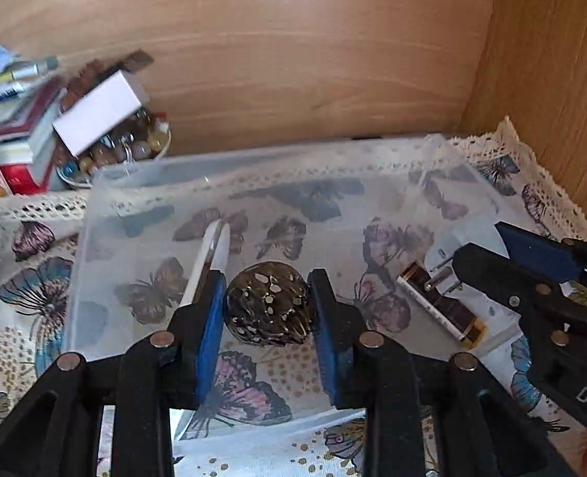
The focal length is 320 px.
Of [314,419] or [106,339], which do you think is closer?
[314,419]

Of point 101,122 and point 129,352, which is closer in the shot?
point 129,352

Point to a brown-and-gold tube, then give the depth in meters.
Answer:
[441, 305], 0.199 meters

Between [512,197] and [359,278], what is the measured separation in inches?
9.50

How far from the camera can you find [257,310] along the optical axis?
10.5 cm

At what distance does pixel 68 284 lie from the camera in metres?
0.179

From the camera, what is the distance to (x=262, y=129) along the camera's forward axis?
33.3 centimetres

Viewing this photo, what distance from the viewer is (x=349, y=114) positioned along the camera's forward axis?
355mm

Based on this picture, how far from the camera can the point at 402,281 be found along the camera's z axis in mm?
213

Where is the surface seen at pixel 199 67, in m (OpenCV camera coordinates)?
(-0.089, -0.161, 0.261)

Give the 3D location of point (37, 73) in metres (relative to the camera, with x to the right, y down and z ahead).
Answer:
(-0.197, -0.122, 0.161)

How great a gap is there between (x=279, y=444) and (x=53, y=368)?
0.123 meters

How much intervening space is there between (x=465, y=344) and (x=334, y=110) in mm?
281

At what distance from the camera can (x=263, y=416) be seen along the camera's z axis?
0.153 m

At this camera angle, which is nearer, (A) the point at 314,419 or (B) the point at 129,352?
(B) the point at 129,352

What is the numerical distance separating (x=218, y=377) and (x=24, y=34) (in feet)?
1.079

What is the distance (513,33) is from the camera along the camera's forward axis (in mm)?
268

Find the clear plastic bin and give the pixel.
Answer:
(123, 181)

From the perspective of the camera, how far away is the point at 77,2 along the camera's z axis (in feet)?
0.552
